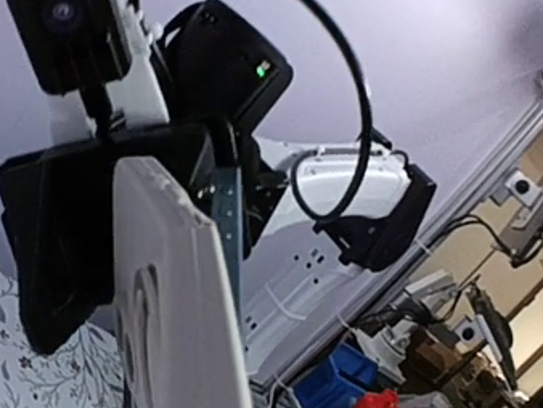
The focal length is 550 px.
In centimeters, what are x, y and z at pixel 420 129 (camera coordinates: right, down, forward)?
(22.2, -11.3, 79.8)

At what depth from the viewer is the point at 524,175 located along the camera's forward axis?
2.773ft

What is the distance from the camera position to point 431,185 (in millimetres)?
503

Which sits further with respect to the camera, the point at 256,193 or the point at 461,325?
the point at 461,325

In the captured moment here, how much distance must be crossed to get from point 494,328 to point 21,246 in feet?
2.581

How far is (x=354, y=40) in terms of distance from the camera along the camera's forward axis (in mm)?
720

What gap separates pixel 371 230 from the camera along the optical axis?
0.544 meters

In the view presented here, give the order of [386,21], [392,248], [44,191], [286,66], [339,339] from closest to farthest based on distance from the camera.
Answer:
1. [44,191]
2. [286,66]
3. [392,248]
4. [386,21]
5. [339,339]

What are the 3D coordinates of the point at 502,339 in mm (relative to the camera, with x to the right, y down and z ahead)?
(374, 208, 811)

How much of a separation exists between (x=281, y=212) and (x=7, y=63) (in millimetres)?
450

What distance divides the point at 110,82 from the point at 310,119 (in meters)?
0.574

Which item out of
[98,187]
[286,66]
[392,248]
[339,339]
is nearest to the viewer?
[98,187]

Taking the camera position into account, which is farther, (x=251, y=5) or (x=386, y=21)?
(x=386, y=21)

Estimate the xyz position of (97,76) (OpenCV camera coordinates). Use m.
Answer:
(-0.064, -0.049, 0.194)

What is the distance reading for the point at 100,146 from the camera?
19.9cm

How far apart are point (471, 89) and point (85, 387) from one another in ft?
2.258

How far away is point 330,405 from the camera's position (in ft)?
3.218

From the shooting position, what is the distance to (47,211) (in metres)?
0.179

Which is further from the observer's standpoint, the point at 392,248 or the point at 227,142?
the point at 392,248

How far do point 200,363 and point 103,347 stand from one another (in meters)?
0.701

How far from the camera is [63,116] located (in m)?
0.207

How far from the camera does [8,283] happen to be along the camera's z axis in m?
0.675

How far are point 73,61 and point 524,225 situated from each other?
0.759 metres
